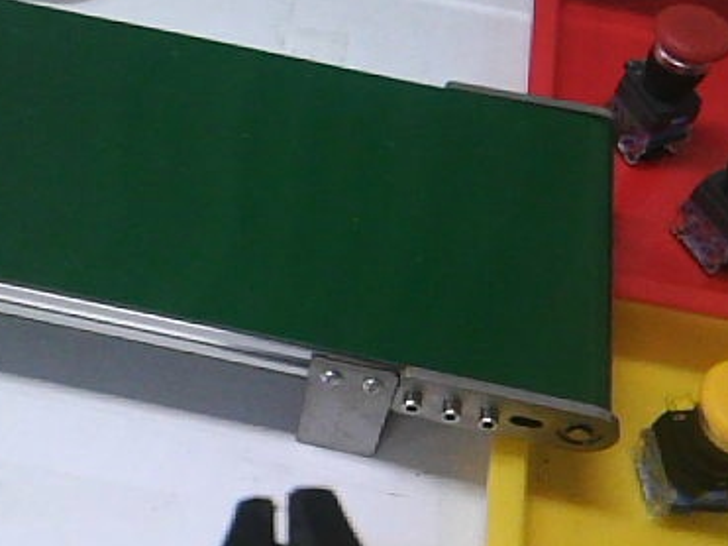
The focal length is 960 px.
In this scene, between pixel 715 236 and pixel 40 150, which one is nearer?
pixel 40 150

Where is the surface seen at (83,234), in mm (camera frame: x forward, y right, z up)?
(366, -108, 15)

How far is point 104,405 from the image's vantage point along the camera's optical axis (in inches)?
15.84

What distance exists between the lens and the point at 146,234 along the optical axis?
0.371 m

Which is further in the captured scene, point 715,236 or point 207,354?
point 715,236

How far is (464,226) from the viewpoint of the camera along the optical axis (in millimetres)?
397

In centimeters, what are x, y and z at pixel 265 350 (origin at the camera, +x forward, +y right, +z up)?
(35.4, -3.6, -2.9)

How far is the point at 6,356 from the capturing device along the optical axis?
1.342 feet

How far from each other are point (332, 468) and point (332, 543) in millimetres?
309

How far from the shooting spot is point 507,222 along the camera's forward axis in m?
0.400

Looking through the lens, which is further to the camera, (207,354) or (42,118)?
(42,118)

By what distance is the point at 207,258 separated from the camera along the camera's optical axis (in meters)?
0.369

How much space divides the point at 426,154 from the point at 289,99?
65 mm

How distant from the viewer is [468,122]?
1.412ft

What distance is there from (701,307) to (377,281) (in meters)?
0.153

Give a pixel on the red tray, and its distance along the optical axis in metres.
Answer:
(579, 6), 0.594 metres

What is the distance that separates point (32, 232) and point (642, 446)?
263mm

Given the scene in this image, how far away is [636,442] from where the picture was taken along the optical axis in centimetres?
42.4
